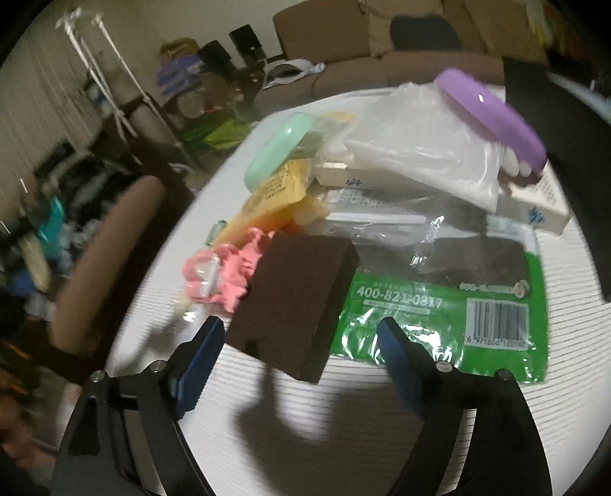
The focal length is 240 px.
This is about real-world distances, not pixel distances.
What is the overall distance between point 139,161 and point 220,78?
3.771ft

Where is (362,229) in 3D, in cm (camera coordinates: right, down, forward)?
(5.2, -1.9, 19.2)

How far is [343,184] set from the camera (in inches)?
8.94

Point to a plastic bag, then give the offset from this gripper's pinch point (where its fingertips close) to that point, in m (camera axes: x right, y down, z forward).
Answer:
(420, 153), offset (0.089, -0.111, 0.020)

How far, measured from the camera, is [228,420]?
13.8cm

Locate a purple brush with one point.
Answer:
[493,118]

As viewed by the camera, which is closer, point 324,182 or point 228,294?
point 228,294

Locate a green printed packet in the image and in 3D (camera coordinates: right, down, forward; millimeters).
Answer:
(439,313), at (90, 39, 130)

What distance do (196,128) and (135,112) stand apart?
0.460 meters

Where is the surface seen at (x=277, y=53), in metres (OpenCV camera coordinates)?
(-0.157, -1.409, 1.224)

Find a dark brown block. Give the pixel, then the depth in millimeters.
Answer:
(298, 301), 146 millimeters

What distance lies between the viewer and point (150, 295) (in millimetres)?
273

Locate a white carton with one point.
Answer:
[542, 206]

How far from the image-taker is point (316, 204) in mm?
167

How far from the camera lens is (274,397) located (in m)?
0.141

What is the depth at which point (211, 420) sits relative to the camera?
5.57 inches

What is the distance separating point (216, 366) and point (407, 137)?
0.242 metres

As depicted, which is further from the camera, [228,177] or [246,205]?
[228,177]

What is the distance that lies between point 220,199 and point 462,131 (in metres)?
0.328

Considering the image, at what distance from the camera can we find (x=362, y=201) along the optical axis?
0.696ft

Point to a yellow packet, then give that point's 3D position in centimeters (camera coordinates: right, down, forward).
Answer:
(281, 187), at (-1.4, -5.0, 17.4)

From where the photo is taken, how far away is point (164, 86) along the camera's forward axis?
3.976ft

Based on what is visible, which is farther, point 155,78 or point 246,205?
point 155,78
